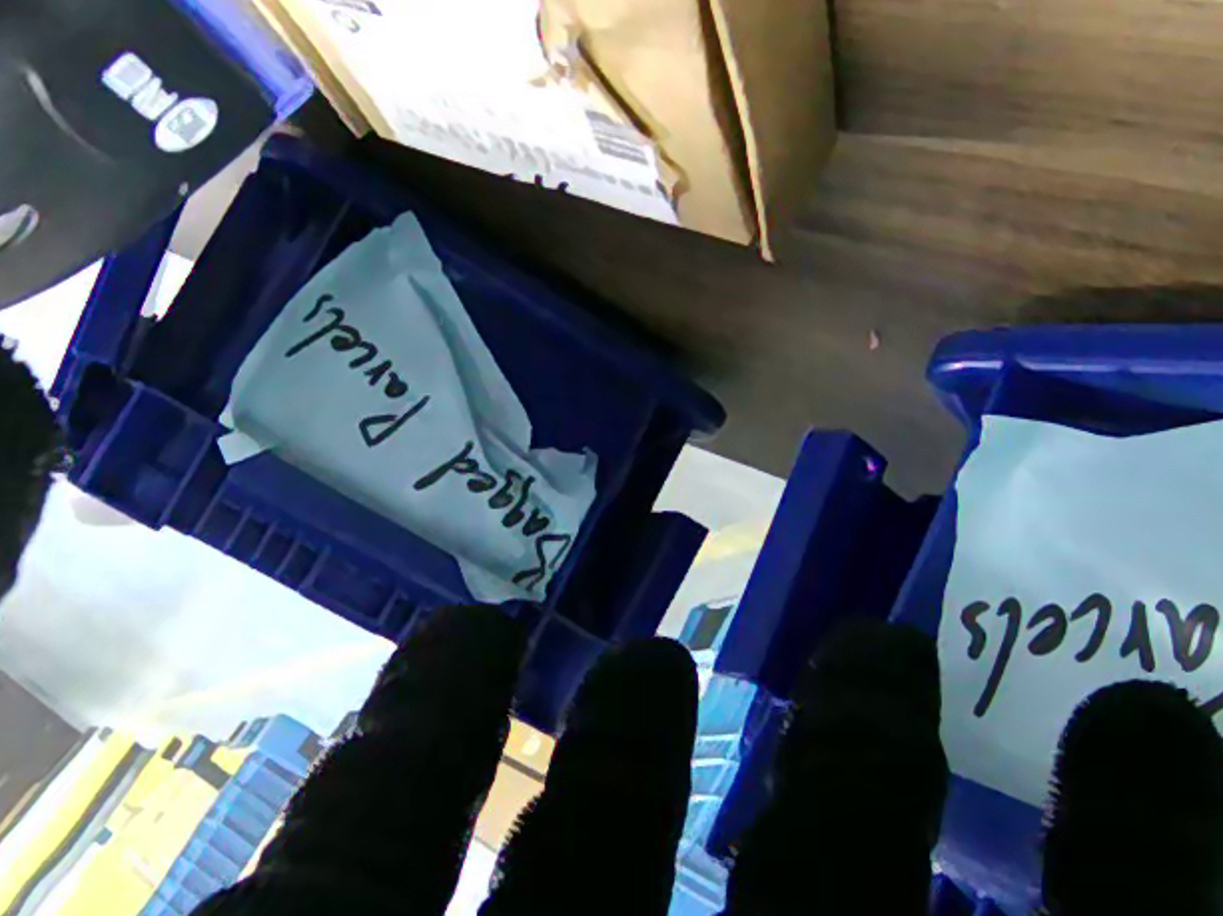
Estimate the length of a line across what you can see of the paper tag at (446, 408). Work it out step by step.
Real size ≈ 12.4 cm
Endpoints: (280, 318), (595, 490)
Size in the image = sqrt((595 - 280)^2 + (490 - 318)^2) = 359 px
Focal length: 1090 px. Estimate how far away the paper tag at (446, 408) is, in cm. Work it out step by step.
Depth = focal length * real size / size in the image = 1090 * 12.4 / 359 = 37.6 cm
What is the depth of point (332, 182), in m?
0.36
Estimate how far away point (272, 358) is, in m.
0.36
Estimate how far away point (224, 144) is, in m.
0.18
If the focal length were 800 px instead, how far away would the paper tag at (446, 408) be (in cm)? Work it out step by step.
Depth = focal length * real size / size in the image = 800 * 12.4 / 359 = 27.6 cm
